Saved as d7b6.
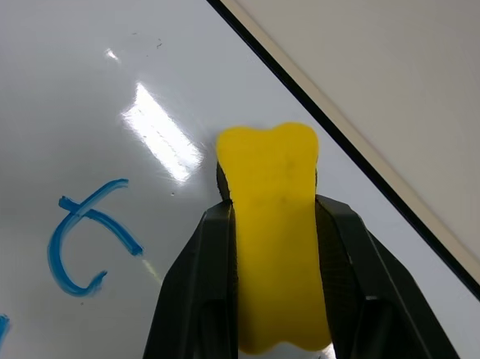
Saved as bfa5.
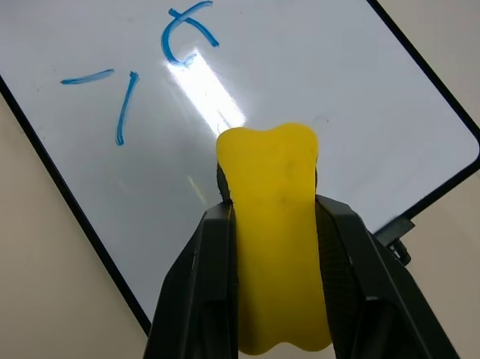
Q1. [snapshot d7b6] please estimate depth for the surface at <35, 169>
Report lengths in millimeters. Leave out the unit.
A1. 113

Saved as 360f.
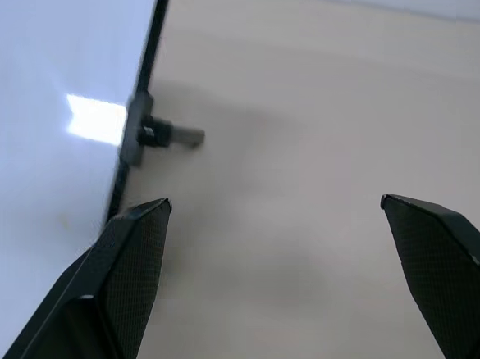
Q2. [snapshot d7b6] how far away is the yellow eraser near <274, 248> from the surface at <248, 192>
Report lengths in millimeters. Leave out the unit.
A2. 17

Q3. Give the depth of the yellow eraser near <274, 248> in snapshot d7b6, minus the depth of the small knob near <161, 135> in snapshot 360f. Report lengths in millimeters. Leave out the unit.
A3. -70

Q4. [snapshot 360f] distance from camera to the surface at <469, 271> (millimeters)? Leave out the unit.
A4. 65

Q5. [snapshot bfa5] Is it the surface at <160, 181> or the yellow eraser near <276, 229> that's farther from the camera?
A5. surface at <160, 181>

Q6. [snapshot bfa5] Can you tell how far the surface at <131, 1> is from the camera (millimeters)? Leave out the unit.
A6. 174

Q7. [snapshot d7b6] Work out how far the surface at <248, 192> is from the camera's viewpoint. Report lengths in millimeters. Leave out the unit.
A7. 93

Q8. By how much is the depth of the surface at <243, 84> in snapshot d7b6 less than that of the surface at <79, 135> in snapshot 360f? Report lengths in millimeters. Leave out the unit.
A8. 33

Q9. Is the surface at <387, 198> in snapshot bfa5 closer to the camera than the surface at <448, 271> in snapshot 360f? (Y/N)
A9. N

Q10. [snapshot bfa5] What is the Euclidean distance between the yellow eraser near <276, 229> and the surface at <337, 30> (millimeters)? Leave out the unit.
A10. 134

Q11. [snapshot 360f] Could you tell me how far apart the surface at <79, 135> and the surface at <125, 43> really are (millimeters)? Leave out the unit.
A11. 52

